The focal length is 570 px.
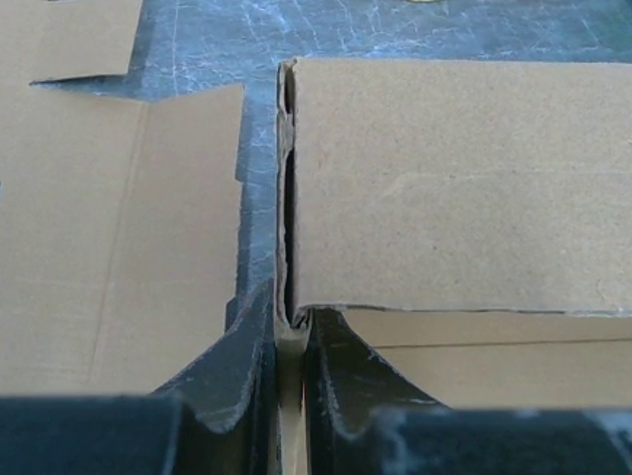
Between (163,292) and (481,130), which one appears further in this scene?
(163,292)

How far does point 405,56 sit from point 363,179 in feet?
0.94

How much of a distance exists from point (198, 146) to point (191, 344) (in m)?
0.11

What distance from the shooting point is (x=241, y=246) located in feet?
0.95

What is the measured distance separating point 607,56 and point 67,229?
37.4cm

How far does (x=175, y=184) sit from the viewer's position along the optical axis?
0.967 feet

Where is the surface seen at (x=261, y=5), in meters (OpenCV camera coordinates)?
(-0.035, -0.148, 0.359)

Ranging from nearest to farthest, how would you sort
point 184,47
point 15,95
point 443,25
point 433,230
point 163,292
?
point 433,230 → point 163,292 → point 15,95 → point 184,47 → point 443,25

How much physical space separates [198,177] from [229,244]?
0.04m

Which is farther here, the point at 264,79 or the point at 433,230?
the point at 264,79

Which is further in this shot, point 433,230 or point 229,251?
point 229,251

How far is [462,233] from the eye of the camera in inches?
3.92

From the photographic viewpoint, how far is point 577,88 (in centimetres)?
11.8

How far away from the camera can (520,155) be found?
0.357 ft

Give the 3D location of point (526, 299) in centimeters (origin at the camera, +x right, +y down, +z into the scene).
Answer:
(3.4, 1.0, 9.3)

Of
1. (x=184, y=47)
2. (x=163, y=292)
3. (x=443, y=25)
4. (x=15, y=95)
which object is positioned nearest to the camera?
(x=163, y=292)

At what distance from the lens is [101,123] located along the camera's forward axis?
0.988 ft

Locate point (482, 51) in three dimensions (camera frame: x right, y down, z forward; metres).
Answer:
(0.111, -0.124, 0.381)

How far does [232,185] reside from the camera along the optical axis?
30.0cm

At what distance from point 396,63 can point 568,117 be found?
0.04m

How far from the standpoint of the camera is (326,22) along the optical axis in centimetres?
36.3

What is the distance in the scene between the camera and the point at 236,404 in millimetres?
76
